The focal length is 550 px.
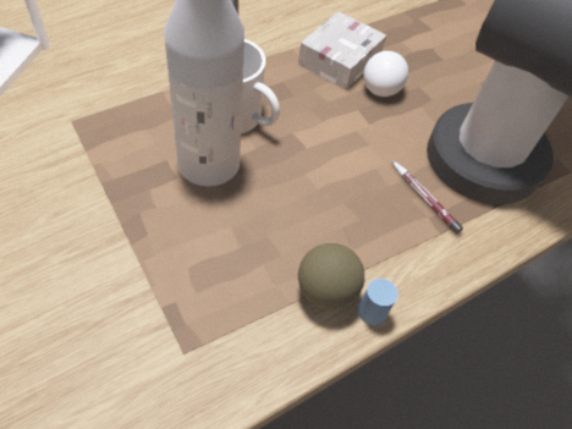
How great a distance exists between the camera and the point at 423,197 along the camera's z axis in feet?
2.181

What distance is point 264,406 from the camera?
1.681ft

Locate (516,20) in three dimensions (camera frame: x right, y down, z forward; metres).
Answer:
(0.206, -0.174, 0.530)

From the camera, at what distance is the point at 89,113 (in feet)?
2.326

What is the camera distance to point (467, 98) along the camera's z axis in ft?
2.563

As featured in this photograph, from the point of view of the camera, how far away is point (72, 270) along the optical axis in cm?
57.4

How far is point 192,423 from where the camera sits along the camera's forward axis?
0.496 m

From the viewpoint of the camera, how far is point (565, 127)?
76.3 cm

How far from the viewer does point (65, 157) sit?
2.175ft

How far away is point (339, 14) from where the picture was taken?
0.805m
